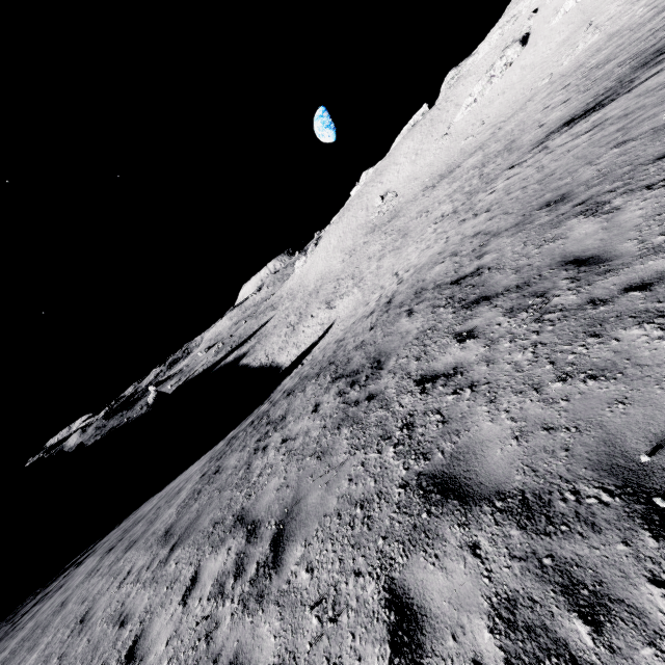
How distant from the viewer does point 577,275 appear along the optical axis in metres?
4.71

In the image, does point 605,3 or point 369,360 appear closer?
point 369,360

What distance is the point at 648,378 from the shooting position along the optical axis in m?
2.72

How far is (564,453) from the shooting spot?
268 cm

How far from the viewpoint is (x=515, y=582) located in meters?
2.19

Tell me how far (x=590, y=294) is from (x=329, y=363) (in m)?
8.96

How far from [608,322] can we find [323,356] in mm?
12979

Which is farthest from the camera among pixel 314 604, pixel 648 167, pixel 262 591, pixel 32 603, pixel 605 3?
pixel 605 3

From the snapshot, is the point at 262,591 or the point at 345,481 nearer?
the point at 262,591

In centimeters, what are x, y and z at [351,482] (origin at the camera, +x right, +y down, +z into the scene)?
(25, 198, 439)

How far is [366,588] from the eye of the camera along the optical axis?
293 cm

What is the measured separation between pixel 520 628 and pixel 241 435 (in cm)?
1276

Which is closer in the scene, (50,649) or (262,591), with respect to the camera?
(262,591)

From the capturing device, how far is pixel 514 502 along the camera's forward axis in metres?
2.63

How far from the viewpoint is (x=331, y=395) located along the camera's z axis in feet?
26.3

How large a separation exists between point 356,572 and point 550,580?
5.59ft

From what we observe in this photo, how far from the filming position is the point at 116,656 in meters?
4.99

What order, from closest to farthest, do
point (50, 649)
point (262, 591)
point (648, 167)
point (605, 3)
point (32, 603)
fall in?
point (262, 591) < point (648, 167) < point (50, 649) < point (32, 603) < point (605, 3)

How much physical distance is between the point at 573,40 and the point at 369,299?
39479mm

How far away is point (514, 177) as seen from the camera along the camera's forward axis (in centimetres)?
1595

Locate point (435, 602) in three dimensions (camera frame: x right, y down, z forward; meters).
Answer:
(0.76, 1.97, 2.43)

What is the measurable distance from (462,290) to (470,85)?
224ft

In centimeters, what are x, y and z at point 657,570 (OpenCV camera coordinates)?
(175, 128, 179)
